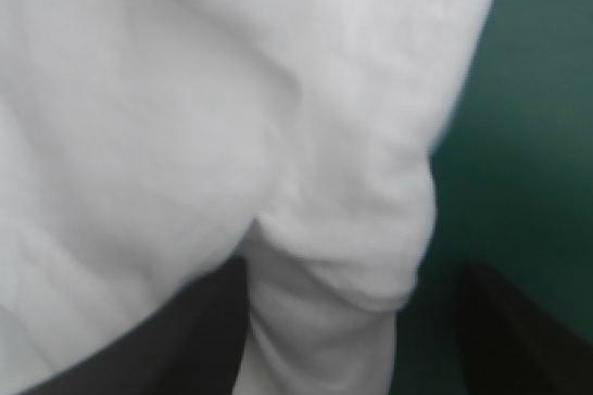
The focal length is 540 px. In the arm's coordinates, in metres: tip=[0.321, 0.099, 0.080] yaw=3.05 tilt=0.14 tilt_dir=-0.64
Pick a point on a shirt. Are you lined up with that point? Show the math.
Shirt: at (338, 246)
Spot straight below the gripper: (352, 295)
Gap right in the picture ≈ -0.003 m
Gap up in the picture ≈ 0.015 m
Picture right, in the arm's axes = (cos(yaw), sin(yaw)) = (cos(3.05), sin(3.05)) = (-0.996, 0.091)
Picture up, in the arm's axes = (-sin(yaw), cos(yaw)) = (-0.091, -0.996)
Move = gap right × picture right + gap up × picture up = -0.003 × (-0.996, 0.091) + 0.015 × (-0.091, -0.996) = (0.002, -0.015) m
Target = tip + move = (0.321, 0.099) + (0.002, -0.015) = (0.323, 0.084) m
Length of the move = √(0.002² + (-0.015)²) = 0.015 m
Lined up (within 0.02 m)? 0.015 < 0.02, so yes
